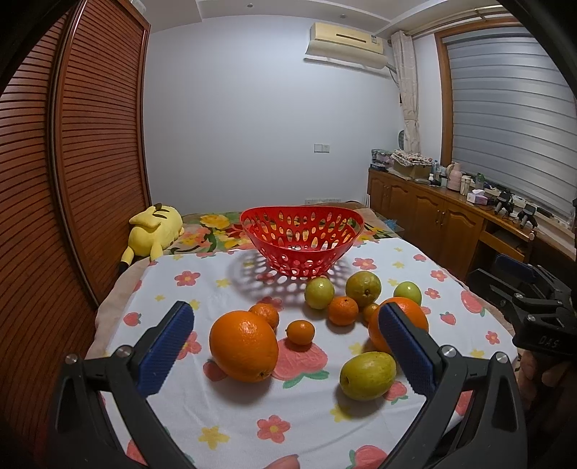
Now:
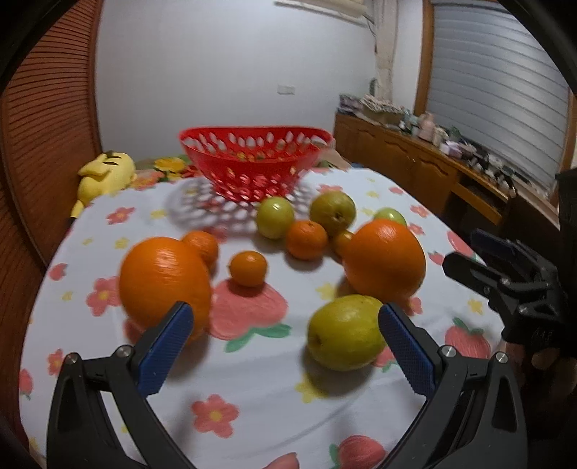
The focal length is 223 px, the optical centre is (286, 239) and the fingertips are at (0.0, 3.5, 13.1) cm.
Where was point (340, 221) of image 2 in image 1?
[368, 296]
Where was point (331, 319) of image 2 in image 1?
[355, 366]
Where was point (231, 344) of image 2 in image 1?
[287, 383]
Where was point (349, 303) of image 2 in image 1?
[368, 357]
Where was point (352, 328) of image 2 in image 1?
[369, 373]
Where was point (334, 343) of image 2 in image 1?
[356, 382]
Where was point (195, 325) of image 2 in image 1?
[267, 371]
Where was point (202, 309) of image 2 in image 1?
[274, 361]
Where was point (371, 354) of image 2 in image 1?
[381, 389]
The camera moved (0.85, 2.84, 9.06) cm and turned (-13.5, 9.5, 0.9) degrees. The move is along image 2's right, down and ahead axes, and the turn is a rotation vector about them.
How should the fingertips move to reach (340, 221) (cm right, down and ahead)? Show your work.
Same point in image 1: (368, 296)
Lens distortion: too large to triangulate
Estimated depth ≈ 24.8 cm
Right of the camera ≈ 6.2 cm
Down from the camera ≈ -2.1 cm
From the fingertips = (right, down, depth) − fingertips = (6.2, -2.1, 24.8) − (0.0, 3.5, 13.1) = (6.2, -5.6, 11.7) cm
Between the fingers? no
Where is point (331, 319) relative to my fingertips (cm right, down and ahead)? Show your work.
Same point in image 1: (355, 366)
Lens distortion: too large to triangulate
Estimated depth ≈ 13.7 cm
Right of the camera ≈ 3.0 cm
Down from the camera ≈ 5.2 cm
From the fingertips = (right, down, depth) − fingertips = (3.0, 5.2, 13.7) − (0.0, 3.5, 13.1) = (3.0, 1.7, 0.6) cm
Between the fingers? no
